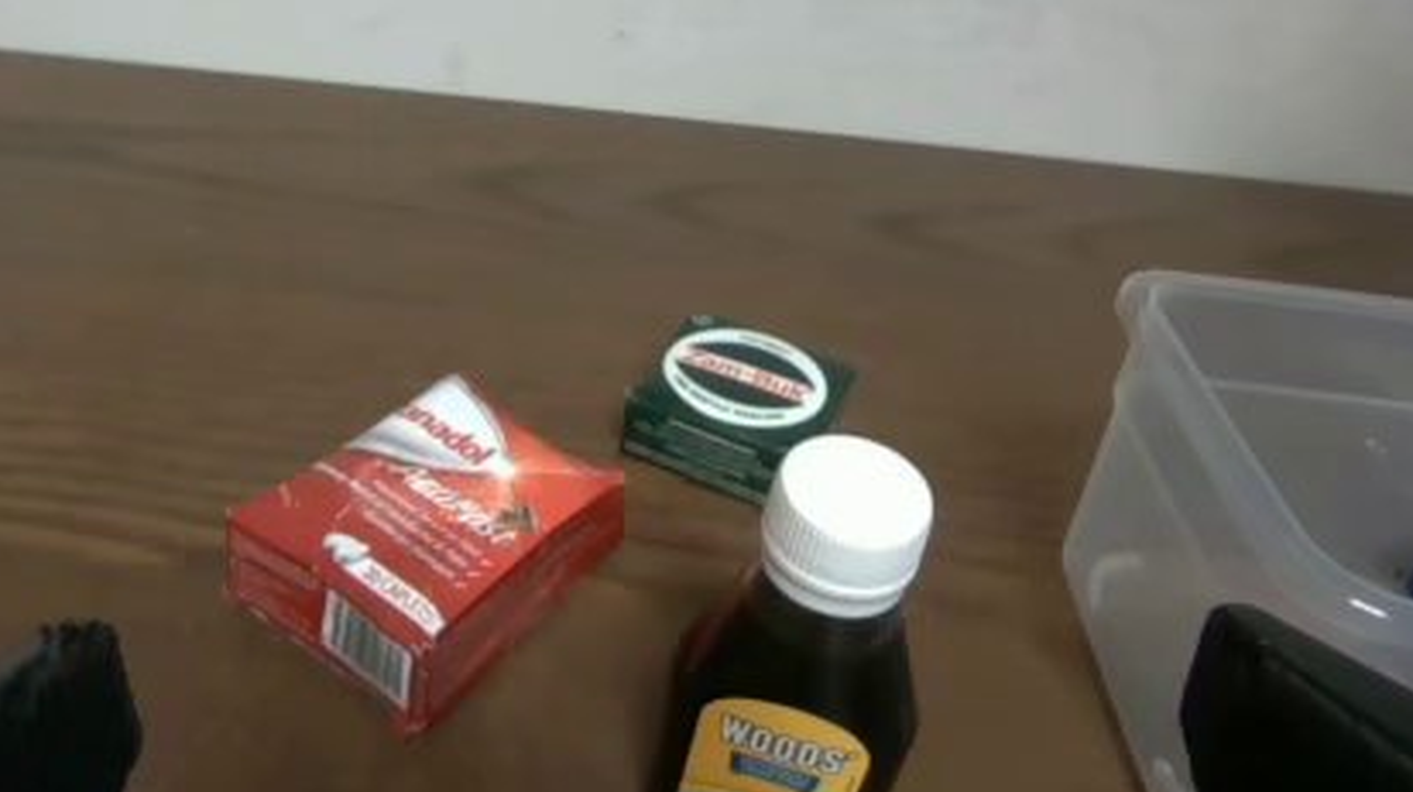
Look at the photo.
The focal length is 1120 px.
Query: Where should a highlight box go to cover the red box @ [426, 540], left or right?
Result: left
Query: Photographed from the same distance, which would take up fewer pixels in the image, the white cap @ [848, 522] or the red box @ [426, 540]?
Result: the white cap
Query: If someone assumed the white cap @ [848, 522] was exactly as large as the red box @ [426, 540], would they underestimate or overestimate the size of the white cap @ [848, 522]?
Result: overestimate
